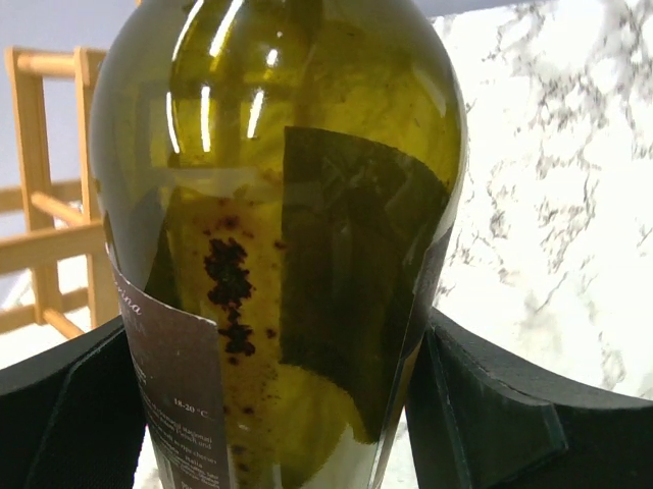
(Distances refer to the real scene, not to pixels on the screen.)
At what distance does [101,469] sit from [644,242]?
0.358 meters

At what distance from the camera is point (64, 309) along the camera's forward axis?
1.270 ft

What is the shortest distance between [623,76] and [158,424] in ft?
1.525

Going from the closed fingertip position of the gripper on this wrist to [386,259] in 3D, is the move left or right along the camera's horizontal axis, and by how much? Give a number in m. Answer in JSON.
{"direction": "right", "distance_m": 0.025}

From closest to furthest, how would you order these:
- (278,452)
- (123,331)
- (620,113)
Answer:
(278,452), (123,331), (620,113)

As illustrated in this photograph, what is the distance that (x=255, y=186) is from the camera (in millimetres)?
61

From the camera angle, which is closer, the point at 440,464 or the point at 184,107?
the point at 184,107

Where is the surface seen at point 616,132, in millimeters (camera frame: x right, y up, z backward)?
(237, 91, -372)

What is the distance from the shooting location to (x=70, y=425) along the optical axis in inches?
3.03

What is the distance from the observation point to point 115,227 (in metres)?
0.071

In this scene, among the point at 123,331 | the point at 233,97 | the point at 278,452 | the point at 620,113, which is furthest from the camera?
the point at 620,113

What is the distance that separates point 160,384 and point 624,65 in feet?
1.564

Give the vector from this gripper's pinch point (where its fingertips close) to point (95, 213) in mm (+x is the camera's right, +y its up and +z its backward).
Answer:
(-135, 41, -131)

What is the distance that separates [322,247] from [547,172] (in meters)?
0.365

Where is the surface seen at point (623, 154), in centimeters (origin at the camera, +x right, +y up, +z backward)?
(23.5, 7.1, -36.1)

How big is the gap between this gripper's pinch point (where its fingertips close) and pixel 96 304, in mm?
210

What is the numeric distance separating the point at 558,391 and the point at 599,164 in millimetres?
353

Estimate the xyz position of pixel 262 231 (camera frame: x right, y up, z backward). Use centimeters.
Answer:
(-0.9, 0.2, -6.2)

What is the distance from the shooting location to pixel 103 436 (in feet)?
0.297

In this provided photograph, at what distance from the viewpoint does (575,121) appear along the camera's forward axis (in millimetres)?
392

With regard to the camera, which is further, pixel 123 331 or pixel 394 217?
pixel 123 331

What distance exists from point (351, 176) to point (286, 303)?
0.021 meters

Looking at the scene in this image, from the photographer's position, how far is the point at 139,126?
6.2 cm

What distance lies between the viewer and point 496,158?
40.2cm

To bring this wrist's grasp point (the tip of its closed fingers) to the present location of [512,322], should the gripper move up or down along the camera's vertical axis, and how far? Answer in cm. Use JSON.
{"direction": "down", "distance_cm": 3.5}

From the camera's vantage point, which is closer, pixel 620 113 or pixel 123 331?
pixel 123 331

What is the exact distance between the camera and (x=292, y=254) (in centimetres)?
6.4
